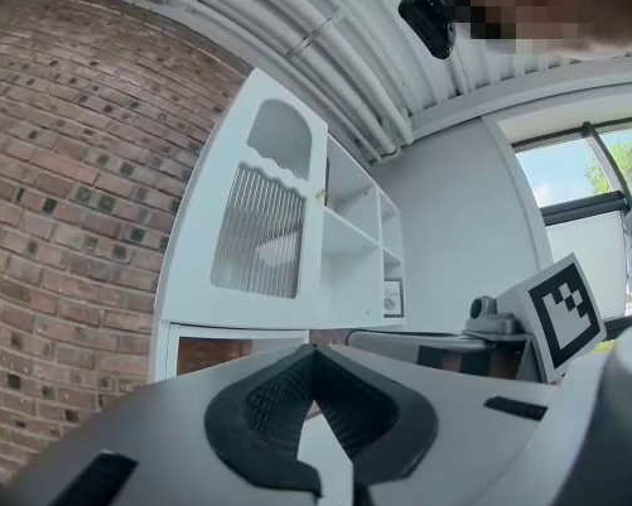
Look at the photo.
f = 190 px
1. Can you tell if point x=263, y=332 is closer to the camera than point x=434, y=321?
Yes.
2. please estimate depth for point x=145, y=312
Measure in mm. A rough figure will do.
403 mm from the camera.
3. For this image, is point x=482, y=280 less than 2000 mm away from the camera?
Yes.
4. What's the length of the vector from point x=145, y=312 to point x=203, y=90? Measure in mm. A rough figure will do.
The distance is about 877 mm.
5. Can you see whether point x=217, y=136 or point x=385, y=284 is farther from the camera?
It would be point x=385, y=284.
